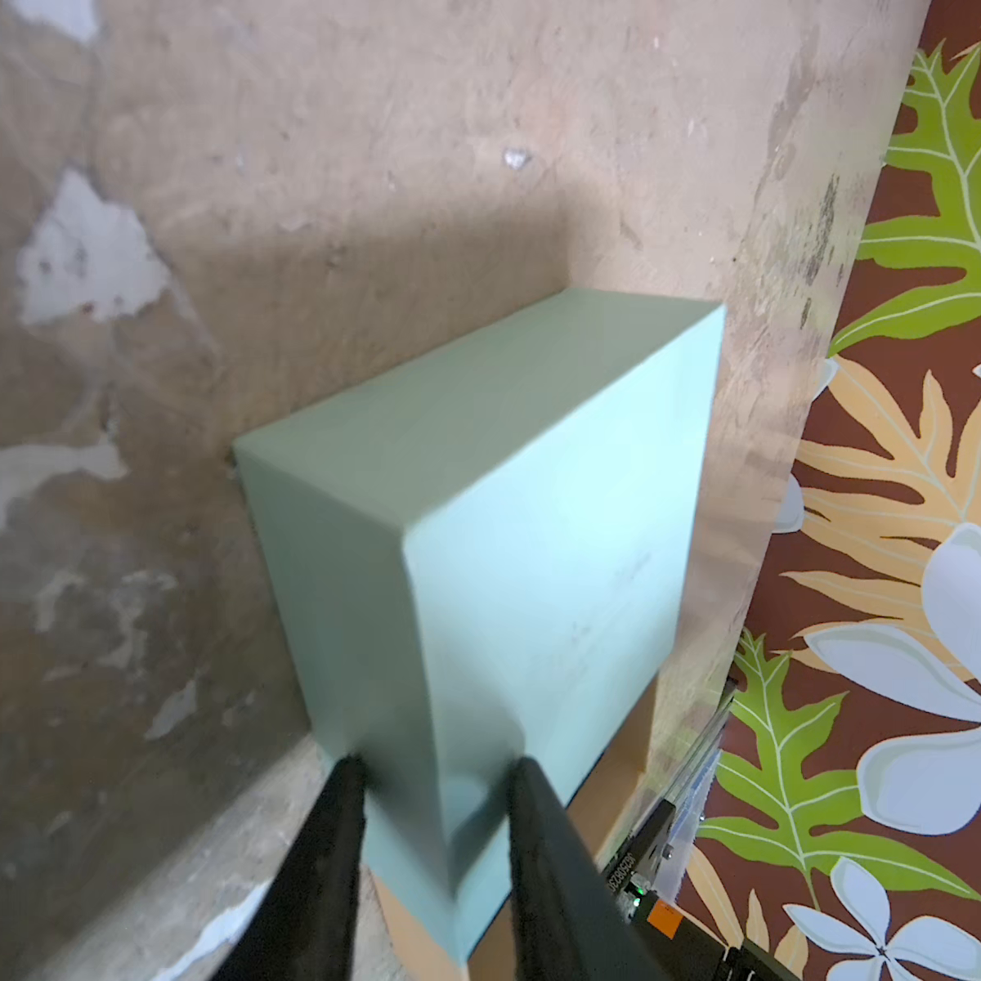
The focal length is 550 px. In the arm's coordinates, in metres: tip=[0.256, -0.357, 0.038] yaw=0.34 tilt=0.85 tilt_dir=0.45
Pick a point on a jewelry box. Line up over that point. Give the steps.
Jewelry box: pixel (547, 525)
Where the gripper would land: (441, 793)
Offset right in the image: about 0.011 m
Offset up in the image: about 0.048 m
Image right, in the arm's axes = (cos(yaw), sin(yaw)) = (cos(0.34), sin(0.34)) = (0.943, 0.333)
Image up, in the arm's axes = (-sin(yaw), cos(yaw)) = (-0.333, 0.943)
Move = offset right * image right + offset up * image up = 0.011 * (0.943, 0.333) + 0.048 * (-0.333, 0.943) = (-0.006, 0.049) m
Target = tip + move = (0.256, -0.357) + (-0.006, 0.049) = (0.250, -0.308) m
Length of the move = sqrt((-0.006)^2 + 0.049^2) = 0.049 m
Lined up already (within 0.02 m)? 0.049 >= 0.02, so no
